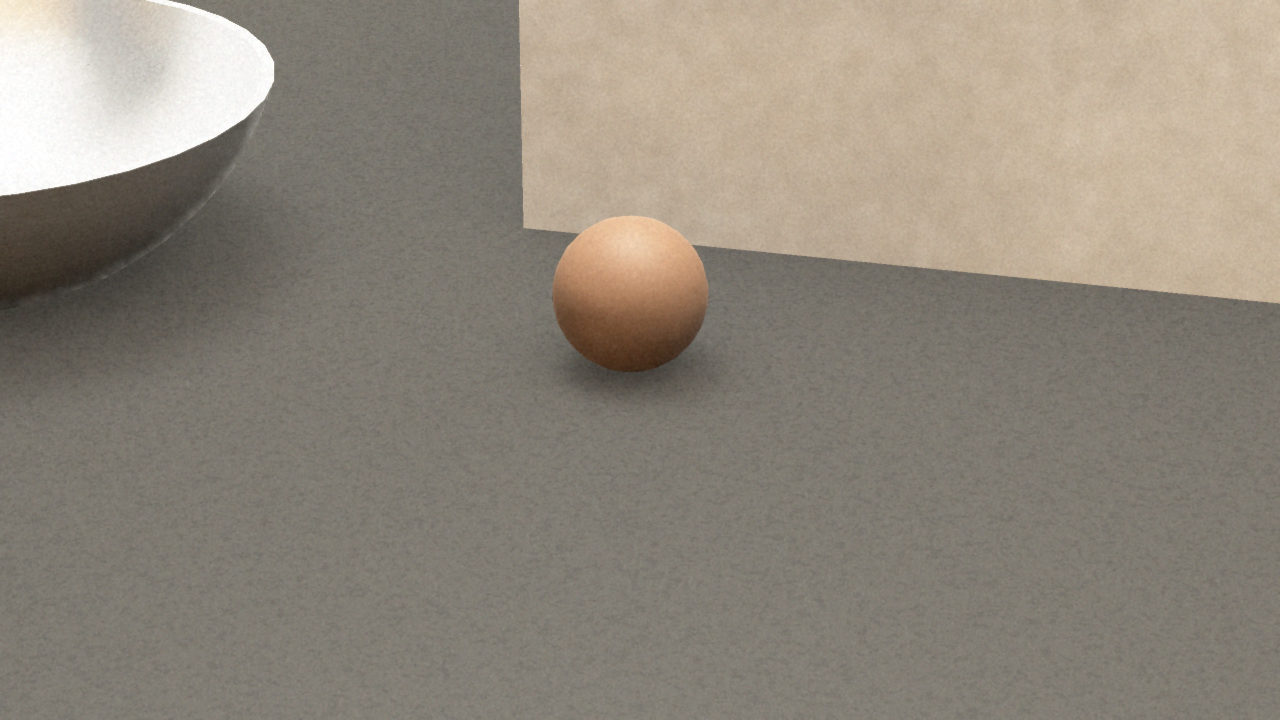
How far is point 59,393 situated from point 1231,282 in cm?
28.7

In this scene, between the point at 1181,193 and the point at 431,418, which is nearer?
the point at 431,418

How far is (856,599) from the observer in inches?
23.17

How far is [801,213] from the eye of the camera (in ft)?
2.438

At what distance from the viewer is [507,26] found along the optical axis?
91.4cm

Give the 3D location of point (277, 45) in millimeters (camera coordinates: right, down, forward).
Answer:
(-112, -97, 898)

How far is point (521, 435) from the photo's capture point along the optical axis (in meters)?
0.655

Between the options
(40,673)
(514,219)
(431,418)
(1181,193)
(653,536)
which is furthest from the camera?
(514,219)

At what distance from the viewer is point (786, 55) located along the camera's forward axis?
2.383 ft

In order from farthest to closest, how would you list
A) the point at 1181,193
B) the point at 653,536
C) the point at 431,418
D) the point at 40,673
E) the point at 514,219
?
the point at 514,219
the point at 1181,193
the point at 431,418
the point at 653,536
the point at 40,673

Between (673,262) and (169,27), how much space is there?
190 mm

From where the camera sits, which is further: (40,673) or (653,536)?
(653,536)

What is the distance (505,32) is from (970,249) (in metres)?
0.227

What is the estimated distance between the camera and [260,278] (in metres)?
0.736

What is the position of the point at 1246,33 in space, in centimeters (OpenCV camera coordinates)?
(14.5, -7.8, 69.4)

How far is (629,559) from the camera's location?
0.604 m

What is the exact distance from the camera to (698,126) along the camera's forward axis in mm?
740

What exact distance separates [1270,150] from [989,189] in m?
0.070

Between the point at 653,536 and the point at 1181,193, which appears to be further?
the point at 1181,193

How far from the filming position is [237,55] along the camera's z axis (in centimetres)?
76.1

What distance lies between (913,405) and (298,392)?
14.3 centimetres

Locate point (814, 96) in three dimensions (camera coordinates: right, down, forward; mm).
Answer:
(44, -66, 729)

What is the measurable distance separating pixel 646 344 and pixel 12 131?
22.0cm
